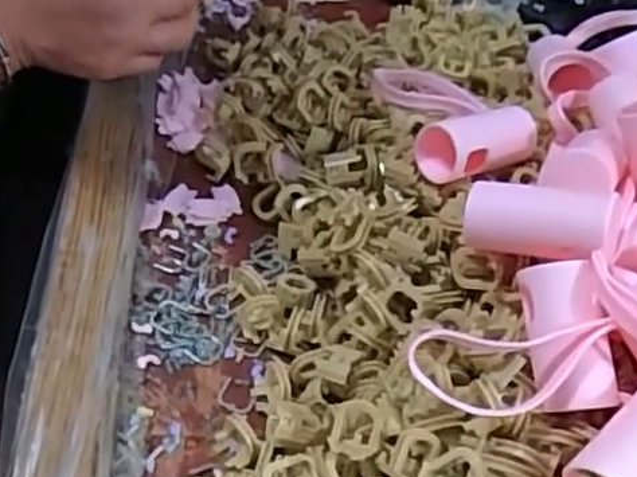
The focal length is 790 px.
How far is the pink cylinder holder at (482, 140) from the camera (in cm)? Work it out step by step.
Endpoints: (414, 160), (535, 125)
Physical size ≈ 6.7 cm
Apparent size = √((535 - 414)² + (160 - 125)²) = 126 px
Distance = focal length × physical size / apparent size = 790 × 6.7 / 126 = 42.0 cm
